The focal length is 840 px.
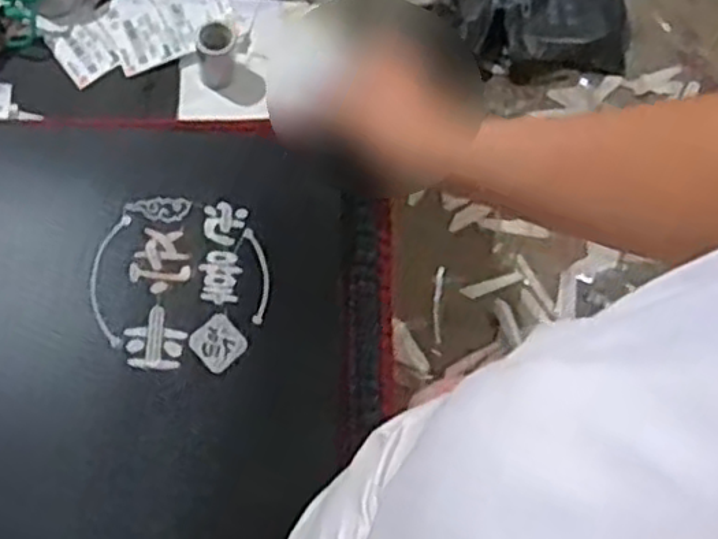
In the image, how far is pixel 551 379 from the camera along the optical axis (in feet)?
0.918

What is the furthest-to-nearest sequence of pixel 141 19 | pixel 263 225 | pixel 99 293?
pixel 141 19 → pixel 263 225 → pixel 99 293

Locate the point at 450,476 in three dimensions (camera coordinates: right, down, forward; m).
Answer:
(0.028, 0.068, 0.286)

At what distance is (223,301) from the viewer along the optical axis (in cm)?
67.6

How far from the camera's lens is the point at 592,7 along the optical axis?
67.87 inches

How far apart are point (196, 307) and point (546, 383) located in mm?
434

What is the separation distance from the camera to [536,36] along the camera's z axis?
1682mm

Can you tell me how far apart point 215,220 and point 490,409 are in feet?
1.456

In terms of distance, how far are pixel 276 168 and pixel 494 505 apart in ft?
1.725

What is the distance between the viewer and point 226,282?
681 mm

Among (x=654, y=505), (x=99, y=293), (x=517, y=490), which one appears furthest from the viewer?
(x=99, y=293)

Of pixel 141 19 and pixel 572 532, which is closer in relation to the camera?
pixel 572 532

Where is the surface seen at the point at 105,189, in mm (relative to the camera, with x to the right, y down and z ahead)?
(-228, -72, 729)

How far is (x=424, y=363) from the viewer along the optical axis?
154.1 centimetres

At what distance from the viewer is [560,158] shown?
1.800 ft

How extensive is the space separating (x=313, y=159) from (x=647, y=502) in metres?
0.574

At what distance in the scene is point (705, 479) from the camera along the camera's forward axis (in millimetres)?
228

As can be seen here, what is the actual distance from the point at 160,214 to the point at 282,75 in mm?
230

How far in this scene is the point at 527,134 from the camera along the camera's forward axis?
0.553m

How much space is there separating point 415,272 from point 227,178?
2.837 ft

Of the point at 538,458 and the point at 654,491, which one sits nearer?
the point at 654,491

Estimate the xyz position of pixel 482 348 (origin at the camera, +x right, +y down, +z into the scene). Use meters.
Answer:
(0.210, 0.140, 1.555)

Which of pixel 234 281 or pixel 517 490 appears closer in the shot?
pixel 517 490
